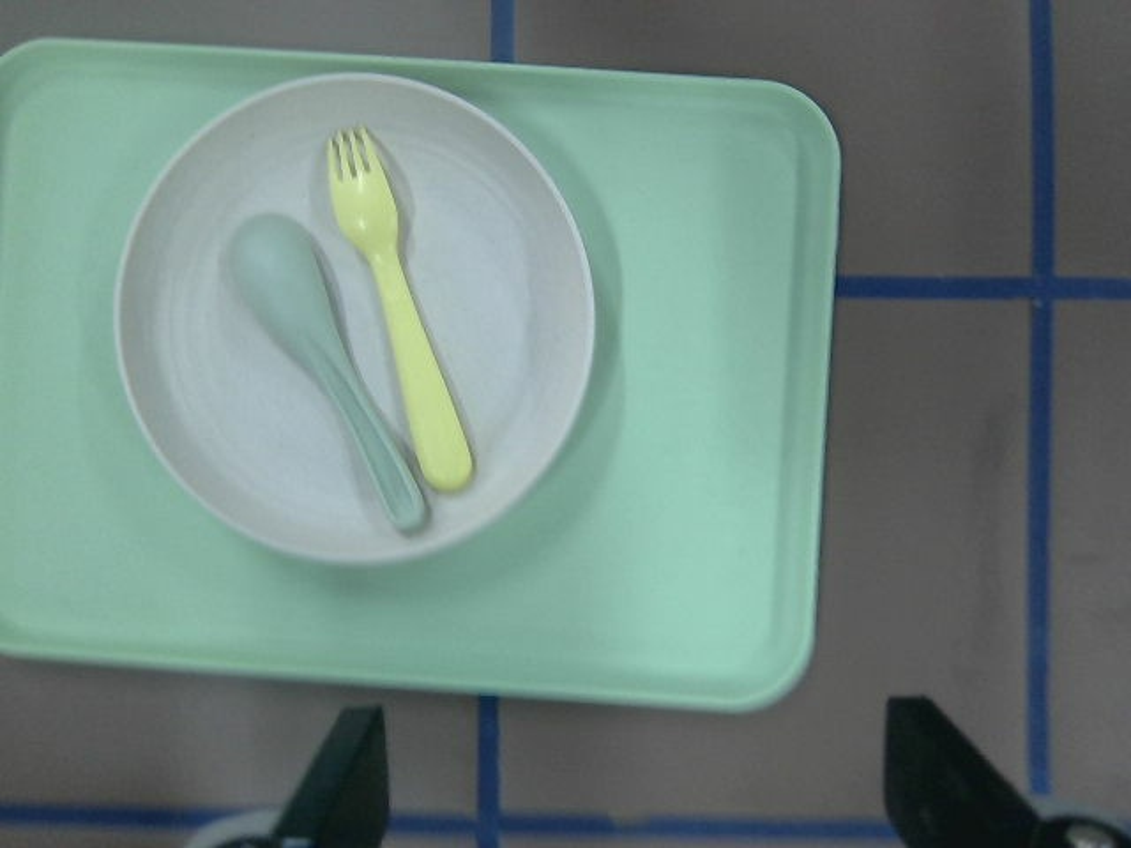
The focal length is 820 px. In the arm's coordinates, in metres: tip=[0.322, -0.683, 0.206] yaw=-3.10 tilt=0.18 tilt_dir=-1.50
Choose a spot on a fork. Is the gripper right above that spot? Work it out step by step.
Fork: at (363, 202)
Going straight down, the gripper lands at: (604, 592)
Error right in the image ~ -0.099 m
Error up in the image ~ 0.169 m
Image right, in the arm's axes = (cos(yaw), sin(yaw)) = (cos(-3.10), sin(-3.10)) = (-0.999, -0.042)
Image up, in the arm's axes = (-sin(yaw), cos(yaw)) = (0.042, -0.999)
Move = error right * image right + error up * image up = -0.099 * (-0.999, -0.042) + 0.169 * (0.042, -0.999) = (0.106, -0.165) m
Target = tip + move = (0.322, -0.683) + (0.106, -0.165) = (0.428, -0.848) m
Distance to move = sqrt(0.106**2 + (-0.165)**2) = 0.196 m
Lined up (within 0.02 m)? 0.196 >= 0.02, so no
